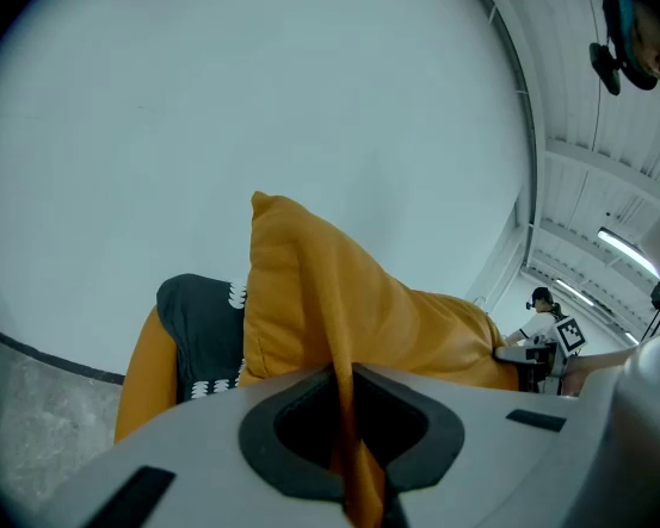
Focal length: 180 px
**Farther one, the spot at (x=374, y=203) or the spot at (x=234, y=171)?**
The spot at (x=374, y=203).

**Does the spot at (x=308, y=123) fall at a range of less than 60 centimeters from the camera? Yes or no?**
Yes.

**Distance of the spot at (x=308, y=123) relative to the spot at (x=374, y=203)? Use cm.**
Approx. 32.5 centimeters.

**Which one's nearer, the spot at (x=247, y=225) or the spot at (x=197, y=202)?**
The spot at (x=197, y=202).

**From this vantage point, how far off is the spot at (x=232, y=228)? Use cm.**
Approx. 43.3 centimeters.

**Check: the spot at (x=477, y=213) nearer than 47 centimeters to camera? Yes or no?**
No.

